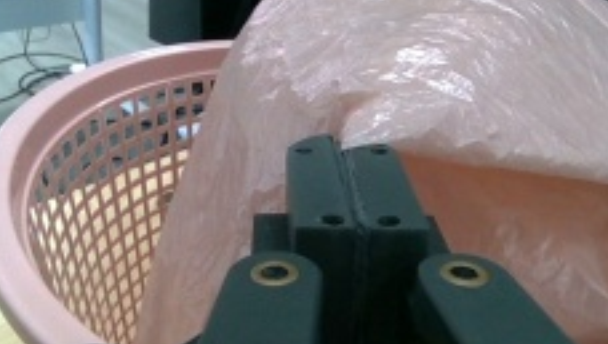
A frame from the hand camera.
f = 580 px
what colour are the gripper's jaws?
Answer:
they're a very dark grey, close to black.
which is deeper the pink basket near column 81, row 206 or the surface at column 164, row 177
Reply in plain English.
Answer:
The surface at column 164, row 177 sits farther back.
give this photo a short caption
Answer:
gripper over a plastic-lined laundry basket
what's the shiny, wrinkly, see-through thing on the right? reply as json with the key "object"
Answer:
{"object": "plastic bag"}
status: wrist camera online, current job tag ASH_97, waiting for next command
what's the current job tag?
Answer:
ASH_97
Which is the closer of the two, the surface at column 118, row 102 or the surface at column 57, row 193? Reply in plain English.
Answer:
The surface at column 57, row 193 is in front.
